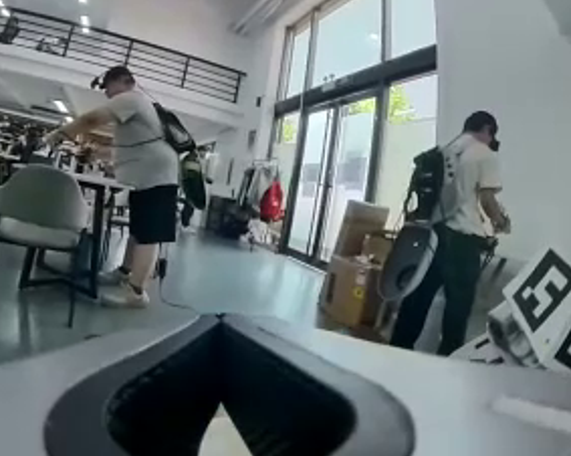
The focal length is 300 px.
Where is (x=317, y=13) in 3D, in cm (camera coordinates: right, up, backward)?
(73.8, 379.0, -472.7)

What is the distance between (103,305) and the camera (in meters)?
1.68

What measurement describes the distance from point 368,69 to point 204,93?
3.59m

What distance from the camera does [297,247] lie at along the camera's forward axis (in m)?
4.79

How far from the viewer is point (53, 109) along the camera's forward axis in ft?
18.52

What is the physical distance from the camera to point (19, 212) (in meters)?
1.01

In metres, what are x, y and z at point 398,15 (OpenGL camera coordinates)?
(1.592, 2.647, -3.373)

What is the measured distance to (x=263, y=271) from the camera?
3692 mm

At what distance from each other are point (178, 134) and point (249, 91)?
4.76m

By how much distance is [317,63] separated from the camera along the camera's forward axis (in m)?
4.77

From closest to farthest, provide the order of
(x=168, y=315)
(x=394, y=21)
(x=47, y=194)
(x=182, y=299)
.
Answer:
(x=47, y=194)
(x=168, y=315)
(x=182, y=299)
(x=394, y=21)

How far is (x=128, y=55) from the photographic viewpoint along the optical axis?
4936 mm

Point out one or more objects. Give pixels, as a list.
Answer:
- chair (35,233)

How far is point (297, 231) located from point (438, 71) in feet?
9.69

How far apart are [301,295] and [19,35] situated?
694.3 cm

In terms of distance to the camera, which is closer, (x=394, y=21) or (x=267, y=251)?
(x=394, y=21)

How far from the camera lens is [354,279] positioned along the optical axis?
2378 millimetres

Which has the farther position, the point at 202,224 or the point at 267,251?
the point at 202,224
